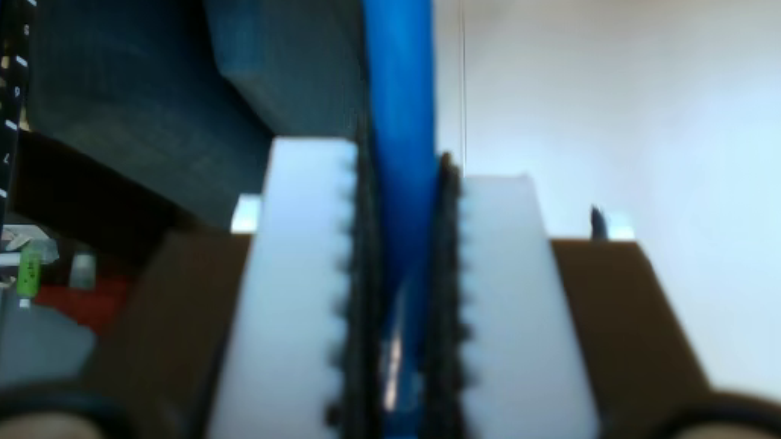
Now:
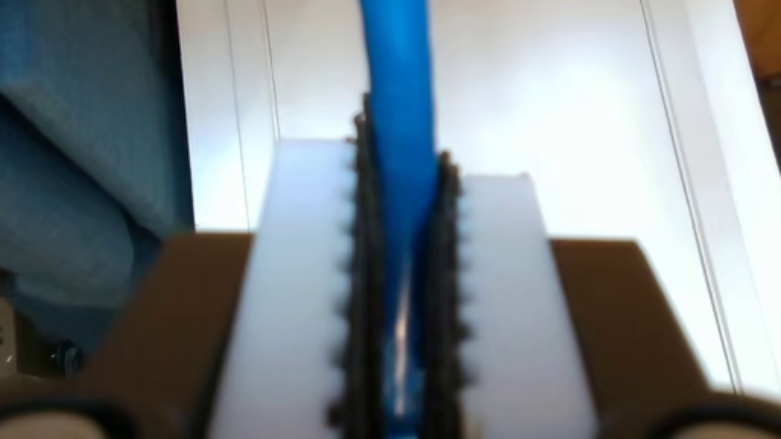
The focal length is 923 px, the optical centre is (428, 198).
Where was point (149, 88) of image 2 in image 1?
[353, 90]
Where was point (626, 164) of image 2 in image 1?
out of view
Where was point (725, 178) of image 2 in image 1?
out of view
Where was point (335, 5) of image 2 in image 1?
[527, 24]
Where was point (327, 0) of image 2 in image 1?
[520, 19]
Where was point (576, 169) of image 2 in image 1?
[750, 193]
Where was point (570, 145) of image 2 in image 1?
[746, 169]
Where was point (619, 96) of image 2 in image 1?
out of view
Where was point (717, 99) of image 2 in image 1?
out of view
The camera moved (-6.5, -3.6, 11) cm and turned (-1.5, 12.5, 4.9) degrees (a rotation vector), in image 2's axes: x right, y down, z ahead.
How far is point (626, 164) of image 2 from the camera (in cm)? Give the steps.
In image 1: out of view, so can't triangulate
Estimated depth ≈ 164.5 cm
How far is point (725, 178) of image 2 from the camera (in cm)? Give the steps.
In image 1: out of view, so can't triangulate
Estimated depth ≈ 163.3 cm
